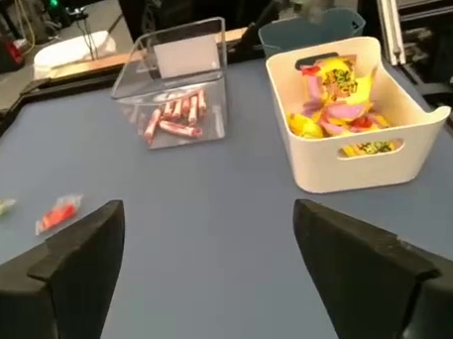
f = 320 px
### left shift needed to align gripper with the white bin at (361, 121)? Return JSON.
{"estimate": false}

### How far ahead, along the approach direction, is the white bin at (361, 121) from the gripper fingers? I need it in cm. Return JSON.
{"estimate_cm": 26.1}

